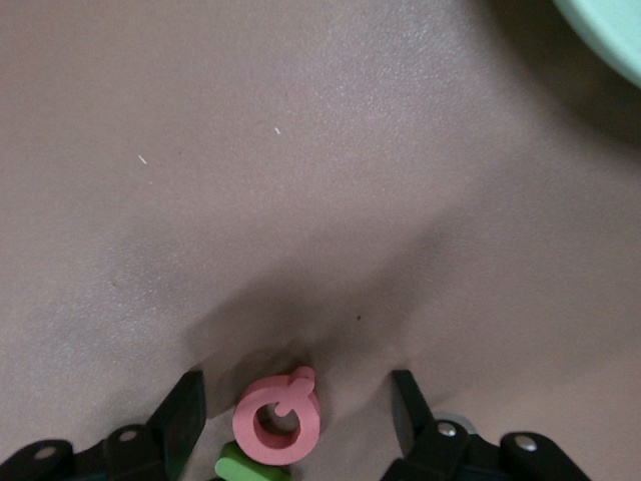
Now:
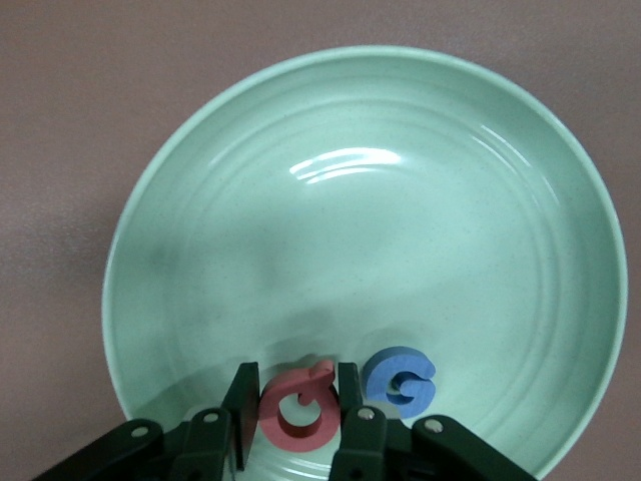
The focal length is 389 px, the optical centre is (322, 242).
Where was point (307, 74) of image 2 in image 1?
out of view
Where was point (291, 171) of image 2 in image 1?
out of view
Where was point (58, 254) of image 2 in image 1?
out of view
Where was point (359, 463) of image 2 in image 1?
on the gripper
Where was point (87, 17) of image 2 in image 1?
out of view
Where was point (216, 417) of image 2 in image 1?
on the gripper
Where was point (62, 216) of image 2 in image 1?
out of view
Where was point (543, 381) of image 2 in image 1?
out of view
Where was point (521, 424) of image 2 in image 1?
out of view
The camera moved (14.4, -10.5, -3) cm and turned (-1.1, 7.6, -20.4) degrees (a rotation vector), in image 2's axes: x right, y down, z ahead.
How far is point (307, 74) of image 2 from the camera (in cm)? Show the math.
Match in image 1: out of view, so can't triangulate
Estimated depth ≈ 13.1 cm
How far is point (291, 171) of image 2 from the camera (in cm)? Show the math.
Match in image 1: out of view, so can't triangulate
Estimated depth ≈ 15.3 cm
